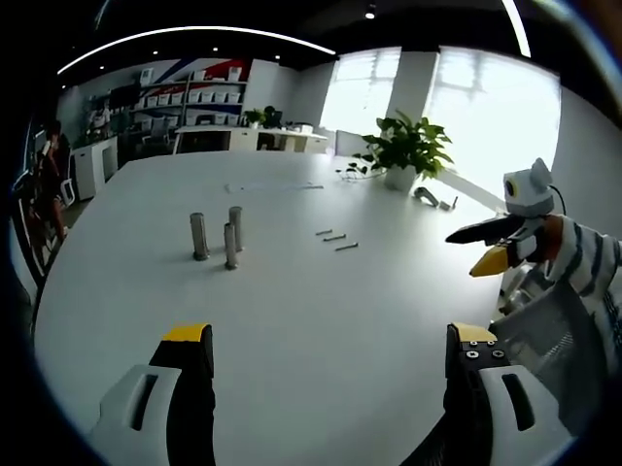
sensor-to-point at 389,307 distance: 10.1 inches
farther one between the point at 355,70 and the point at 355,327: the point at 355,70
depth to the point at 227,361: 5.9 inches
